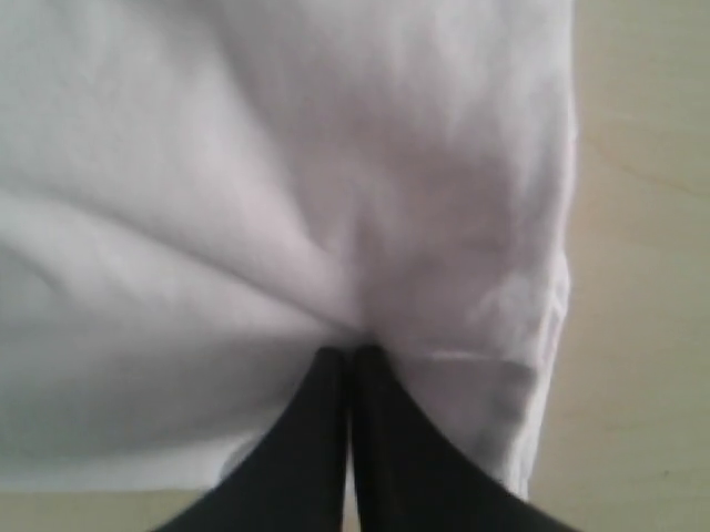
What is the distance between the camera and the spot at <528, 283>? Answer: 11.0 cm
Can you measure the spot at <528, 283> to the spot at <234, 344>? Answer: 6.4 cm
which one closer to camera, the spot at <448, 451> or the spot at <699, 147>? Answer: the spot at <448, 451>
I need the actual distance from the spot at <448, 451> to the spot at <699, 147>, not the on-screen one. Answer: 7.4 cm
Next: the spot at <463, 170> or the spot at <385, 456>, which is closer to the camera? Answer: the spot at <385, 456>
whats closer to the camera the spot at <236, 491> or the spot at <234, 344> Answer: the spot at <236, 491>
How far from the spot at <236, 491> is the spot at <463, 170>? Answer: 7.0 cm
